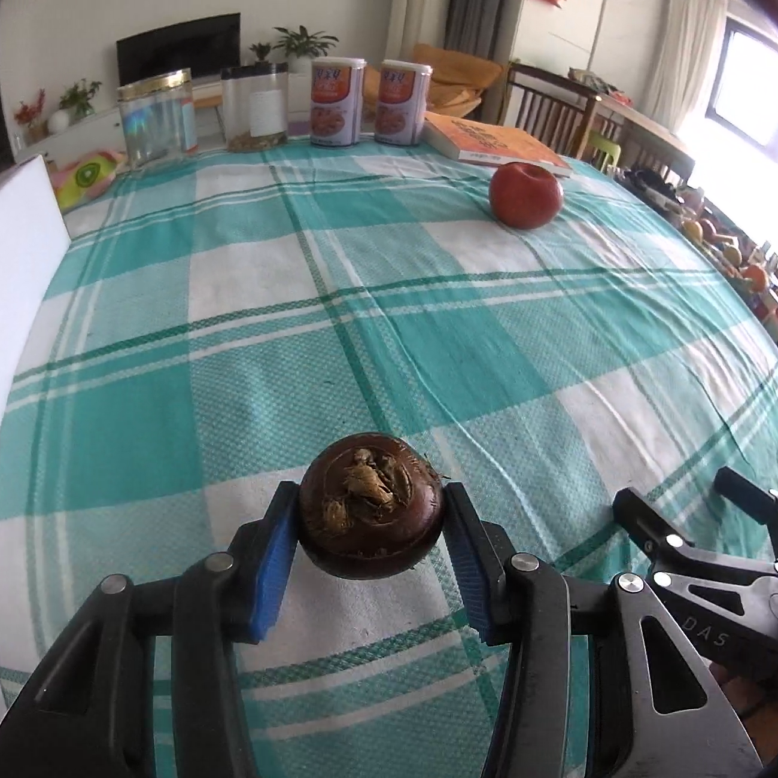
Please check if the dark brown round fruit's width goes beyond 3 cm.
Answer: yes
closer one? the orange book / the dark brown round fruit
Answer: dark brown round fruit
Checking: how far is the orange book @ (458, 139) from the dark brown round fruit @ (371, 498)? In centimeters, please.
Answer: 46.8
